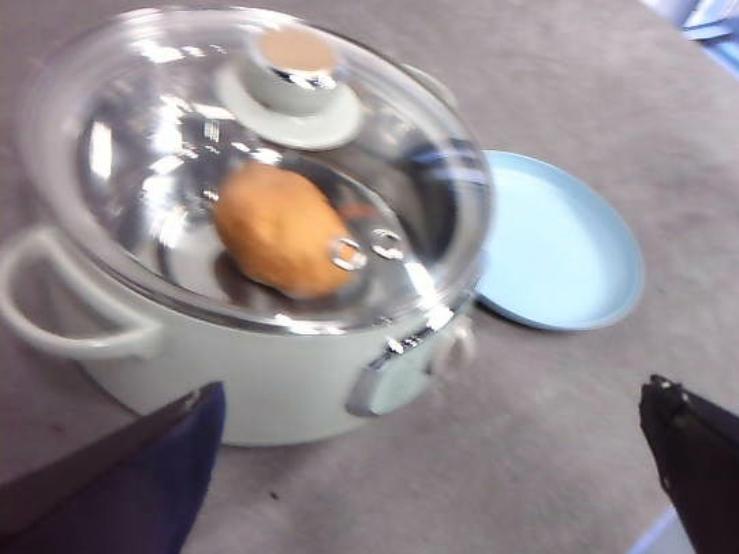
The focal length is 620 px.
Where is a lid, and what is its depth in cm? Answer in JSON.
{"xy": [163, 98], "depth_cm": 37.1}
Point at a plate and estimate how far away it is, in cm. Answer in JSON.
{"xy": [564, 269], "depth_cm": 54.5}
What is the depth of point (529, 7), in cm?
87.0
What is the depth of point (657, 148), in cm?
73.3
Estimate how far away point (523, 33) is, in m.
0.811
